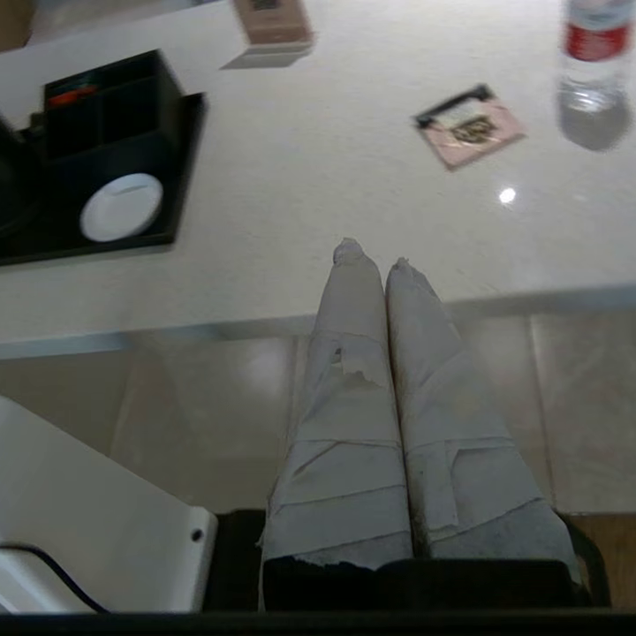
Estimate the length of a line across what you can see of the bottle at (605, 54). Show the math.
Real size ≈ 6.1 cm
Edge pixels: (563, 51), (628, 57)
Size in the image = √((628 − 563)² + (57 − 51)²) = 65 px
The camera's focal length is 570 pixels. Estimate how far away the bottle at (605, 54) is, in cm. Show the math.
Depth = focal length × real size ÷ size in the image = 570 × 6.1 ÷ 65 = 53.5 cm
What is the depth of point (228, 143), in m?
0.715
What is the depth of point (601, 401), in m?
1.285
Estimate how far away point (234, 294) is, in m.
0.593
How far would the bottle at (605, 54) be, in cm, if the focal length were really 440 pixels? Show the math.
Depth = focal length × real size ÷ size in the image = 440 × 6.1 ÷ 65 = 41.3 cm
